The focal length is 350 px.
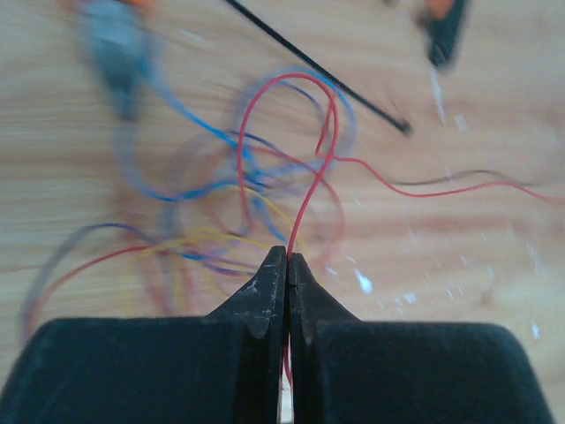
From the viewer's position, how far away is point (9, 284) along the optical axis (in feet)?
0.60

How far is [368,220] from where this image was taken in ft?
0.84

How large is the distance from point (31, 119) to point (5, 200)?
0.155 ft

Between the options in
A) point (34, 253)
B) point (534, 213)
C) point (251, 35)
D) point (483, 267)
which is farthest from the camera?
point (534, 213)

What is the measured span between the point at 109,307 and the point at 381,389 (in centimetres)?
20.6

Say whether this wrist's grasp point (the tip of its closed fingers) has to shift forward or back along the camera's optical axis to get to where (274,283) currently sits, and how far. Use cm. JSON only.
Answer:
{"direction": "back", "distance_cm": 4.5}

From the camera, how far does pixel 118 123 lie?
20.6 centimetres

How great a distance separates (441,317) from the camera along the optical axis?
0.27m

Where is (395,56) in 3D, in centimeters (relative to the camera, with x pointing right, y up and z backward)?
(8.6, 12.6, -27.3)

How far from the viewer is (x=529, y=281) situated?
30.7 centimetres

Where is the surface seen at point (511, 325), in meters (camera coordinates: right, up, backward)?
(0.195, -0.096, -0.297)

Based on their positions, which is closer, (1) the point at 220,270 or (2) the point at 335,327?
(2) the point at 335,327

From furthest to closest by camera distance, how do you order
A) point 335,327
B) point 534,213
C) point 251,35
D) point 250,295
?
1. point 534,213
2. point 251,35
3. point 250,295
4. point 335,327

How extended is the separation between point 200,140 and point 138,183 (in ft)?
0.15

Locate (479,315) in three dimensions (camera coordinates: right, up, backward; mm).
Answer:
(161, -84, -287)

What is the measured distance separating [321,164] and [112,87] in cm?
14.0

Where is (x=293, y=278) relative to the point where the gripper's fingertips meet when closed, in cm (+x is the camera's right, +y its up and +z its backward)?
(0.3, -0.2, 4.0)

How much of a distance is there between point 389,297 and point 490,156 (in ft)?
0.52

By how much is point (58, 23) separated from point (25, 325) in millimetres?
172

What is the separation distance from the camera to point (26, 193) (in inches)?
7.43

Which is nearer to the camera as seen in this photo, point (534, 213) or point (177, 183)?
point (177, 183)

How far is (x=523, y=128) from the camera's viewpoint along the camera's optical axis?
0.32 meters

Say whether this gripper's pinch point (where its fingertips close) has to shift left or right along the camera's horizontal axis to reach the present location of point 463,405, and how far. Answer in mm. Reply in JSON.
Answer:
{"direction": "right", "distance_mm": 16}

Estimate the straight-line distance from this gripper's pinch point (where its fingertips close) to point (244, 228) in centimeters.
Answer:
8.3

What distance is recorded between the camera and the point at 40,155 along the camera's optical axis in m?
0.19

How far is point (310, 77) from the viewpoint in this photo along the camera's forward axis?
248 millimetres

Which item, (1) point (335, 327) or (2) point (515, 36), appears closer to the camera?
(1) point (335, 327)
